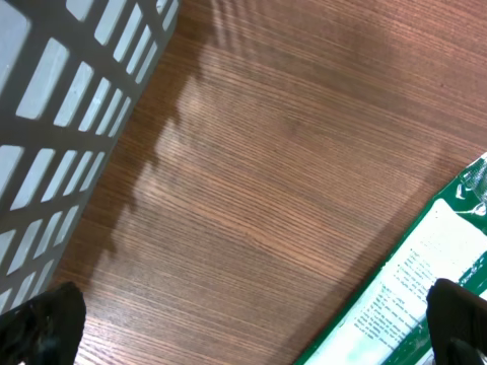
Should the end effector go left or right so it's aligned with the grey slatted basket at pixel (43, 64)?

Left.

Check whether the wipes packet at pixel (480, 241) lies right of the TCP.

Yes.

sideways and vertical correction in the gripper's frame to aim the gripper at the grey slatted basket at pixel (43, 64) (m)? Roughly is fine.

Left 0.07 m / up 0.06 m.

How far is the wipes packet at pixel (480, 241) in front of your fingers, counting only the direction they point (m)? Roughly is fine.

0.13 m.

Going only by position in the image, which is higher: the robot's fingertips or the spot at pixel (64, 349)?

The robot's fingertips.

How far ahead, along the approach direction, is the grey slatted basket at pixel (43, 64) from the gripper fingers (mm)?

36 mm.

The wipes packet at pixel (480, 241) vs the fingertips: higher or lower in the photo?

Higher.

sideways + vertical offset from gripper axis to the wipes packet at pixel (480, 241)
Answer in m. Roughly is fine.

Right 0.17 m / down 0.08 m.

